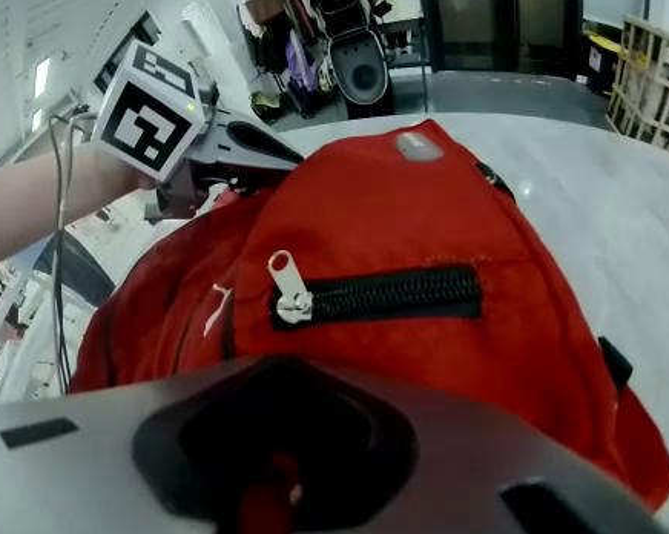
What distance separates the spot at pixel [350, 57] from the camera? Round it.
About 43 inches.

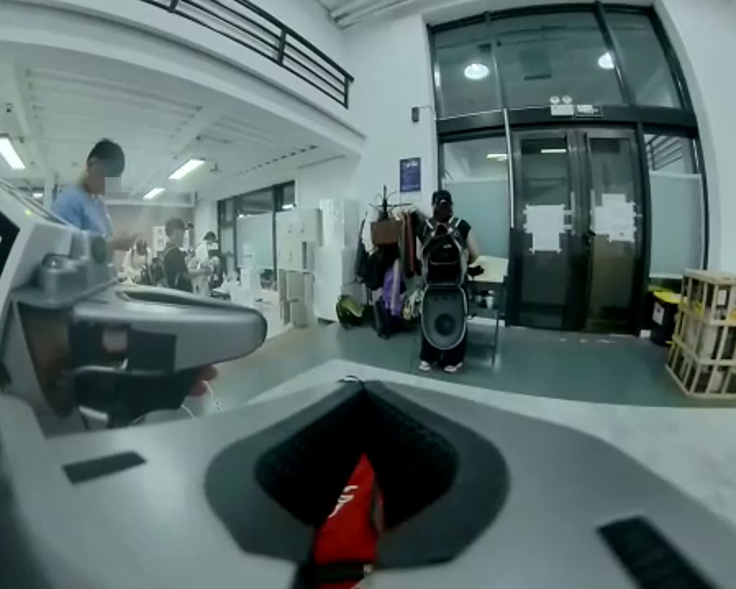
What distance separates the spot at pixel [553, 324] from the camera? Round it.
About 104 inches.

